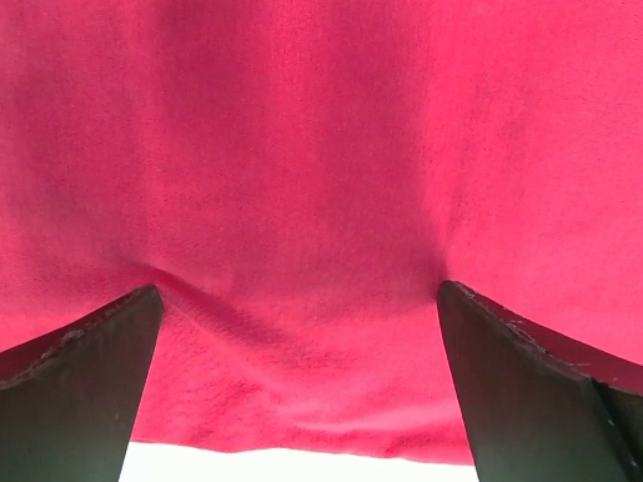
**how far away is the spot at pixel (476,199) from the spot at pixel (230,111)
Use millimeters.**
75 millimeters.

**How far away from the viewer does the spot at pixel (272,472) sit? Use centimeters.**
19.4 centimeters.

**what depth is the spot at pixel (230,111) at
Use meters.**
0.129 meters.

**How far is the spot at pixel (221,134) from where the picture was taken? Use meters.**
0.132 meters.

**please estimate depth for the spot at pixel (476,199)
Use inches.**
5.7 inches.

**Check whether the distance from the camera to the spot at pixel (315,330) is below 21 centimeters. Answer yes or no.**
Yes.

